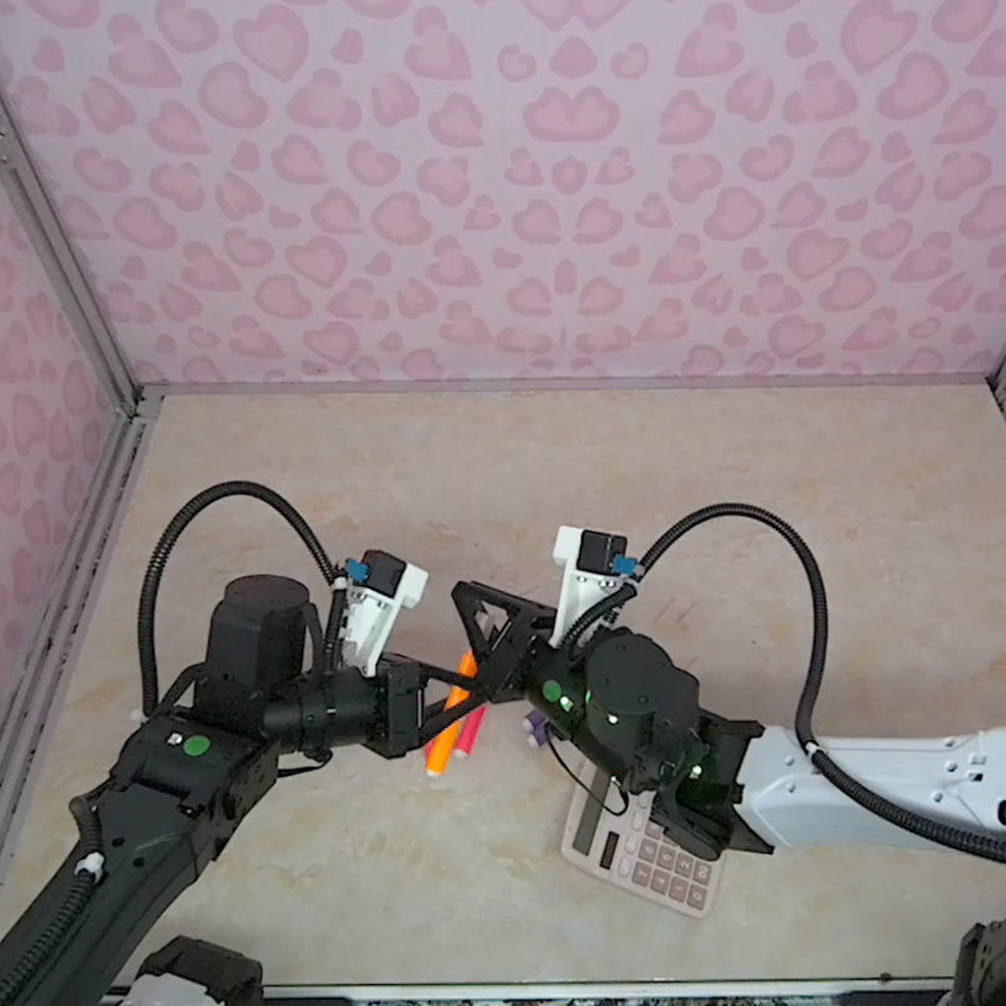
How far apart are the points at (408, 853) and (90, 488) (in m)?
0.651
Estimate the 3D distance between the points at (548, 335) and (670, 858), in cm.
65.3
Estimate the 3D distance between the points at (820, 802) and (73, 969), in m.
0.417
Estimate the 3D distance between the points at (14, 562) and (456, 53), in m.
0.729
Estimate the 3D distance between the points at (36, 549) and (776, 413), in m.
0.924
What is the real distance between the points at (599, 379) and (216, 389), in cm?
52.3
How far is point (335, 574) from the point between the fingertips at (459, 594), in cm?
11.7
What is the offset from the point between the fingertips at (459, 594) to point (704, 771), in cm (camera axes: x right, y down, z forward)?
17.5, 10.2, -13.1
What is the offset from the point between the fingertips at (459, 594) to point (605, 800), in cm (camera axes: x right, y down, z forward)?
12.8, 20.5, 9.5
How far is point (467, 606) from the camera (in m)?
0.754
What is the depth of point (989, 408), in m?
1.216
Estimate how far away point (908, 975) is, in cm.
77.9
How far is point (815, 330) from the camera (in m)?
1.211
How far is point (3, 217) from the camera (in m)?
0.996
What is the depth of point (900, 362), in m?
1.250
